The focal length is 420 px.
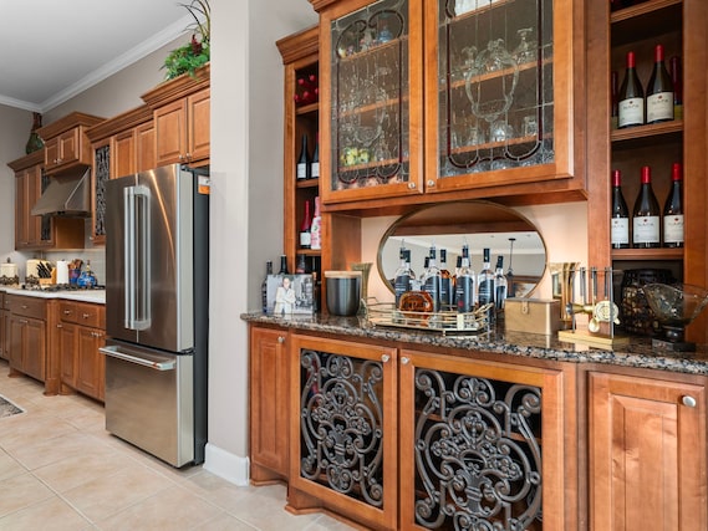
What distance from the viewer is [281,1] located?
2596mm

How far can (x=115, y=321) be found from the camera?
2.77m

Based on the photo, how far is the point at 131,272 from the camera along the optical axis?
2.60 meters

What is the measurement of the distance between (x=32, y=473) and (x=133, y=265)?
1.32 meters

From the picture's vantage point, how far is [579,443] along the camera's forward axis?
1375mm

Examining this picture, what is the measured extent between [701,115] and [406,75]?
3.74 ft

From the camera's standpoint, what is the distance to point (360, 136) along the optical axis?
2.12 m

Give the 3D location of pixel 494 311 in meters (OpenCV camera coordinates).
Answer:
(0.64, 0.21, 1.91)

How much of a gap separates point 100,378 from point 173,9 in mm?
3210

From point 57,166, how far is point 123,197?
9.39 feet

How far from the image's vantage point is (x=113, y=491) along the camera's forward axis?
7.35ft

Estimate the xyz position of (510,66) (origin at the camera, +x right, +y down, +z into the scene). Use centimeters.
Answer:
(64, -81, 170)

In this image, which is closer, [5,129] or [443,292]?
[443,292]

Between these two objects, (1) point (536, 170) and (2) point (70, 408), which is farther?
(2) point (70, 408)

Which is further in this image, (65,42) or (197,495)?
(65,42)

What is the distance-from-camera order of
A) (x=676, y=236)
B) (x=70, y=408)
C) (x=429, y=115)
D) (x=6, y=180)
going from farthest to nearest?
(x=6, y=180)
(x=70, y=408)
(x=429, y=115)
(x=676, y=236)

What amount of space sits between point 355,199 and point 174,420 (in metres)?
1.63

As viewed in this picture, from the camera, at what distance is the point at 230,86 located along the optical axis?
7.93 ft

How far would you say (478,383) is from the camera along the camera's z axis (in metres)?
1.52

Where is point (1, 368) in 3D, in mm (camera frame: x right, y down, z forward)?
(-4113, 1207, 4917)

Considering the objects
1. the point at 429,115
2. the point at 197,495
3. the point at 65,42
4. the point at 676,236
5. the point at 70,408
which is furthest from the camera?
the point at 65,42

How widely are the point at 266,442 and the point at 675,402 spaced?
1800 mm

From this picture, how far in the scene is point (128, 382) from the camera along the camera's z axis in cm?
268
